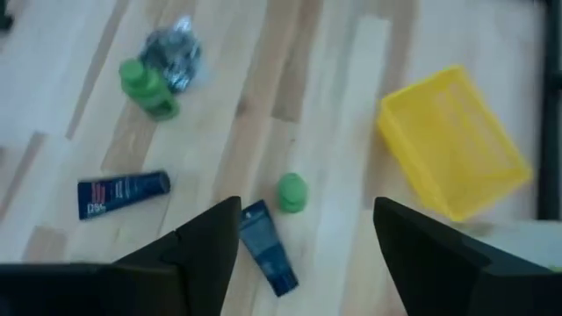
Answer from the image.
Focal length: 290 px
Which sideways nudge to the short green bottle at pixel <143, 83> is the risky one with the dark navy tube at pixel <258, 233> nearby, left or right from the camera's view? right
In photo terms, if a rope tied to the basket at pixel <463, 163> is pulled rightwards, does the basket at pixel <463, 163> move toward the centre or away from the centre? away from the centre
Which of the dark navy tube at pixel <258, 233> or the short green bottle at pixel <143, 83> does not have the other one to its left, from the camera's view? the short green bottle
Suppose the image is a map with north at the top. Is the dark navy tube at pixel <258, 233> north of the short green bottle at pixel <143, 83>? no
